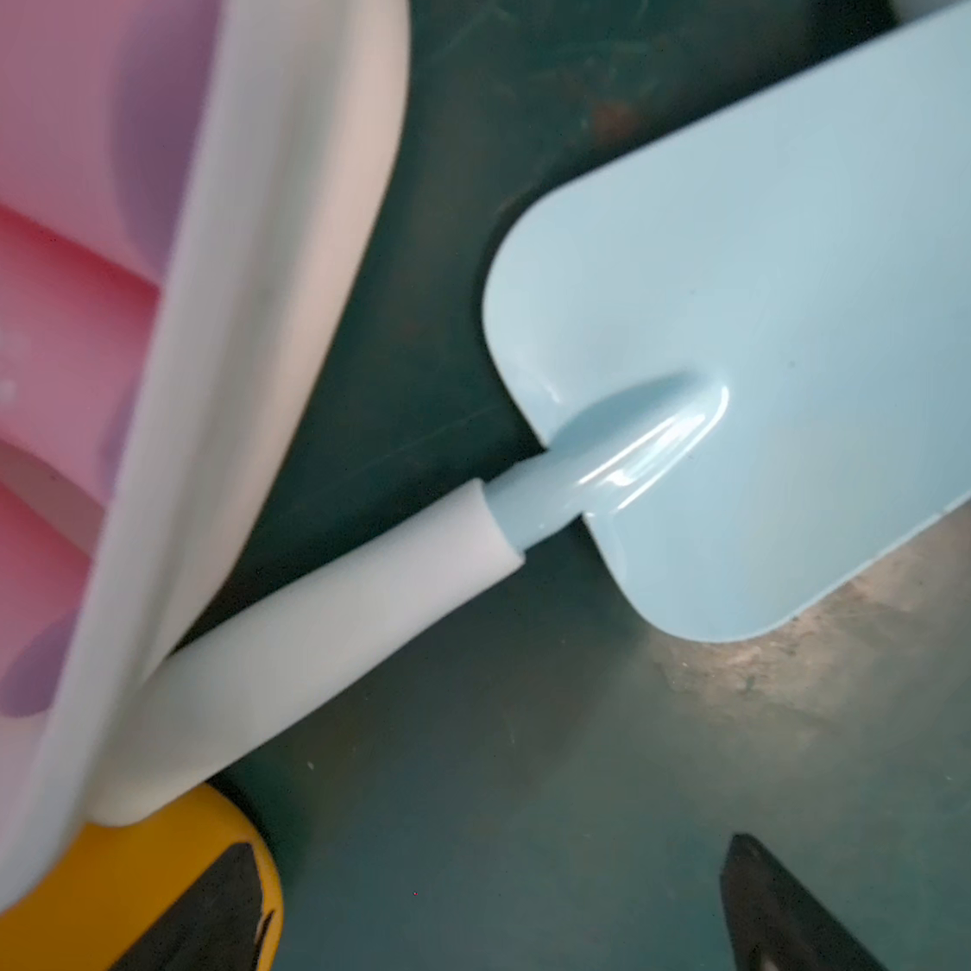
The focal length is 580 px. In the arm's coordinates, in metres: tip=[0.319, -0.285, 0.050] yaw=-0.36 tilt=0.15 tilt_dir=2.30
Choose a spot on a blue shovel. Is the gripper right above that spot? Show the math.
Blue shovel: pixel (881, 315)
Going straight down, the gripper lands at: (516, 672)
Offset right in the image ≈ 0.054 m
Offset up in the image ≈ 0.075 m
Image right, in the arm's axes = (cos(yaw), sin(yaw)) = (cos(-0.36), sin(-0.36)) = (0.936, -0.352)
Image up, in the arm's axes = (-sin(yaw), cos(yaw)) = (0.352, 0.936)
Move = offset right * image right + offset up * image up = 0.054 * (0.936, -0.352) + 0.075 * (0.352, 0.936) = (0.077, 0.051) m
Target = tip + move = (0.319, -0.285) + (0.077, 0.051) = (0.396, -0.234) m
Length of the move = sqrt(0.077^2 + 0.051^2) = 0.092 m
Lined up (within 0.02 m)? 0.092 >= 0.02, so no
